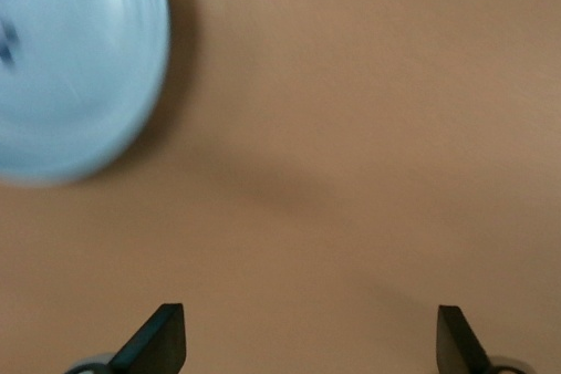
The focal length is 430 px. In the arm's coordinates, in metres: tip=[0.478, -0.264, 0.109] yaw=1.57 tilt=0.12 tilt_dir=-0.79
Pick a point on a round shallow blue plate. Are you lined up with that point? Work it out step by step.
Round shallow blue plate: at (74, 12)
Going straight down, the gripper lands at: (336, 232)
Error right in the image ≈ -0.158 m
Error up in the image ≈ 0.142 m
Image right, in the arm's axes = (cos(yaw), sin(yaw)) = (cos(1.57), sin(1.57)) = (0.001, 1.000)
Image up, in the arm's axes = (-sin(yaw), cos(yaw)) = (-1.000, 0.001)
Move = error right × image right + error up × image up = -0.158 × (0.001, 1.000) + 0.142 × (-1.000, 0.001) = (-0.142, -0.158) m
Target = tip + move = (0.478, -0.264) + (-0.142, -0.158) = (0.336, -0.422) m
Length of the move = √((-0.142)² + (-0.158)²) = 0.212 m
Lined up (within 0.02 m)? 0.212 ≥ 0.02, so no
